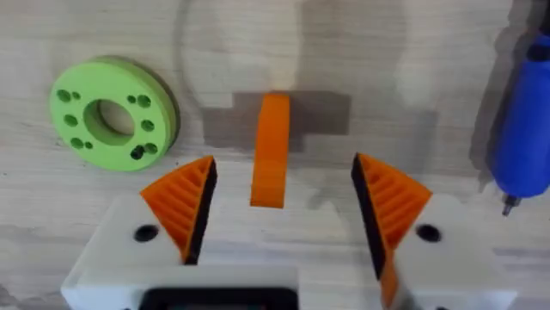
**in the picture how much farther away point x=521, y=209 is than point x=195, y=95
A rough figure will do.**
4 cm more distance.

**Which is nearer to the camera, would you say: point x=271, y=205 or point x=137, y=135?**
It looks like point x=271, y=205 is nearer.

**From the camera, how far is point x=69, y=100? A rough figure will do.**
Close to 23 cm.

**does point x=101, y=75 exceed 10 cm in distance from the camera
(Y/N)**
Y

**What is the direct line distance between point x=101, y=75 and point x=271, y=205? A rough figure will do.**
I'd say 15 cm.

